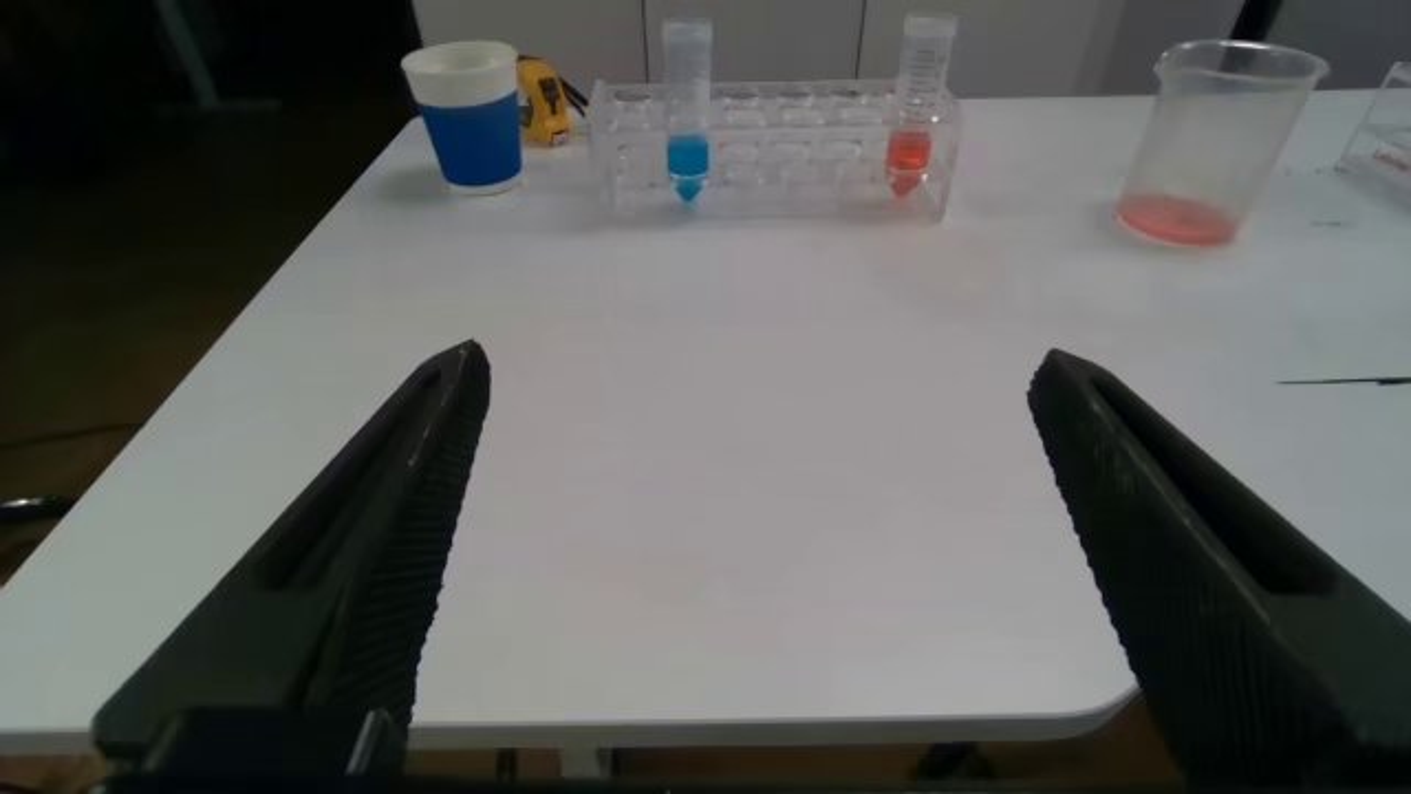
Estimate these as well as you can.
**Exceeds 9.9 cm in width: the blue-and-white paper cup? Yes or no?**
no

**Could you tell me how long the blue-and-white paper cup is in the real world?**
10.7 cm

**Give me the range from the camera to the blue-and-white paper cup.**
46.6 cm

